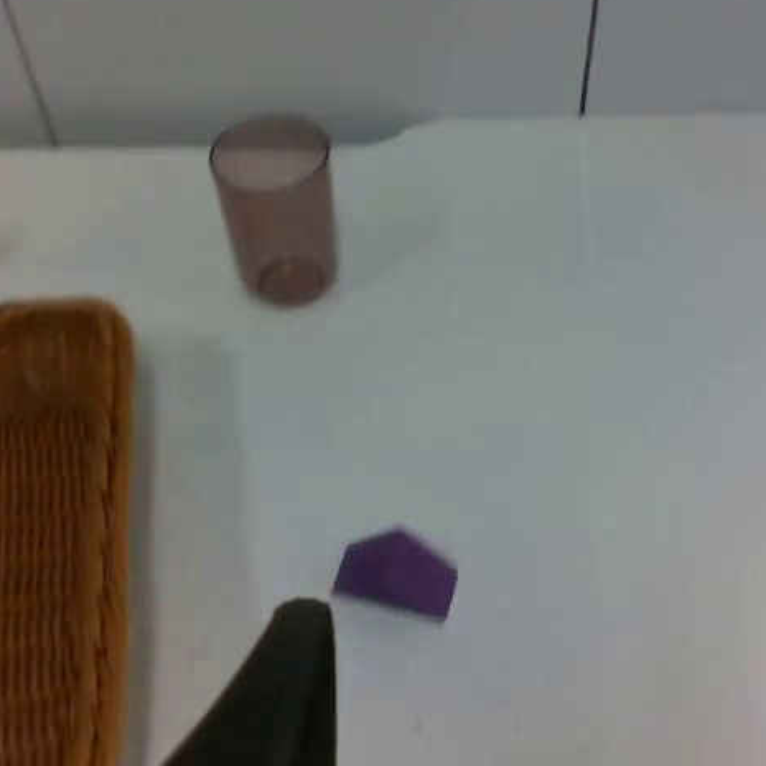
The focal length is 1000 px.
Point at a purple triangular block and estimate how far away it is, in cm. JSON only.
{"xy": [397, 572], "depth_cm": 46.7}
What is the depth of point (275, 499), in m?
0.534
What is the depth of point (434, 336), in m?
0.607
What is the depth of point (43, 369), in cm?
56.1
